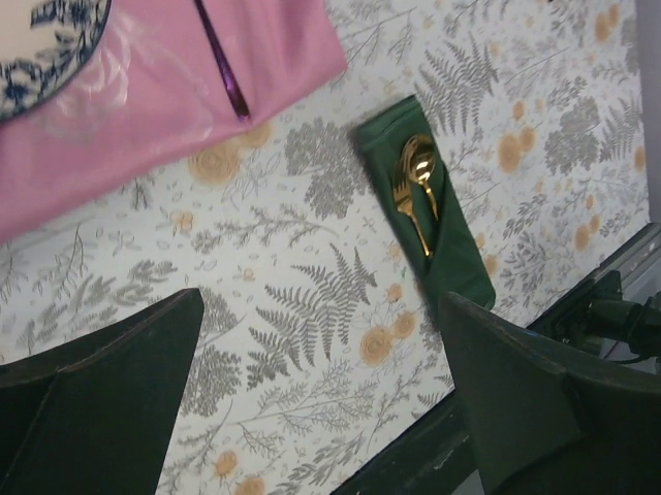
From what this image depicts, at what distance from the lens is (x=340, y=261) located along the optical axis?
37.6cm

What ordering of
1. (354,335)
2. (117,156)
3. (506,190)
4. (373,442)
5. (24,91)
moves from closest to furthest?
1. (24,91)
2. (117,156)
3. (354,335)
4. (373,442)
5. (506,190)

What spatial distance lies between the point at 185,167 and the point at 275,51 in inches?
4.51

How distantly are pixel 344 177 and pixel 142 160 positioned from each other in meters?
0.173

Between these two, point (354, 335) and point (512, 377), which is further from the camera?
point (354, 335)

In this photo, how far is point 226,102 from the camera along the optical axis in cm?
30.4

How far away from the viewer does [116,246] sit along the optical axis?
10.92 inches

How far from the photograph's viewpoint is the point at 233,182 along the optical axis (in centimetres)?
31.6

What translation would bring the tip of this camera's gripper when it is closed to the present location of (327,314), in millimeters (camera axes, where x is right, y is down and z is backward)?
(6, 40, -226)

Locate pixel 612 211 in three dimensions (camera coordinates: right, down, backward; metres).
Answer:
(0.471, -0.064, -0.649)

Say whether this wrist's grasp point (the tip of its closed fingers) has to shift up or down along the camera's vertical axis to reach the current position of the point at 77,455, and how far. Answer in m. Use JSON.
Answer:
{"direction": "down", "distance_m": 0.021}

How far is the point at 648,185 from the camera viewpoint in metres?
0.709

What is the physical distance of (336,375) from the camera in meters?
0.387

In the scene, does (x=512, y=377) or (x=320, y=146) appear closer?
(x=512, y=377)

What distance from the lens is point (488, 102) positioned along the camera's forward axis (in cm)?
46.4

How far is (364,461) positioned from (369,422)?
0.139ft

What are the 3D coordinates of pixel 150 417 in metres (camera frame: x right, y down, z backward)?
(-0.046, 0.044, -0.107)

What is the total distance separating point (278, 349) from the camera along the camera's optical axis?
351 millimetres

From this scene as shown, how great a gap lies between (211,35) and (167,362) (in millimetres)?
262

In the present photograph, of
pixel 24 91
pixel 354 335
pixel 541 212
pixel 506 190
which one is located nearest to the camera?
pixel 24 91

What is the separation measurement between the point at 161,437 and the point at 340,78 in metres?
0.325

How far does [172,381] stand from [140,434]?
0.022 meters

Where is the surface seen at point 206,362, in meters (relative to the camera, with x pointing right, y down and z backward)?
(-0.092, 0.088, -0.318)

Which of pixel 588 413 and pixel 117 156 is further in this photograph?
pixel 117 156

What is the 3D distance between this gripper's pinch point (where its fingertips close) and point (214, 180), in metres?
0.192

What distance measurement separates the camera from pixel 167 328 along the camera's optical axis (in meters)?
0.119

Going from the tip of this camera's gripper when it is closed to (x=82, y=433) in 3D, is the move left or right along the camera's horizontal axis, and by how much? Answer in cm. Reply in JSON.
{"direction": "left", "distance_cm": 4.5}
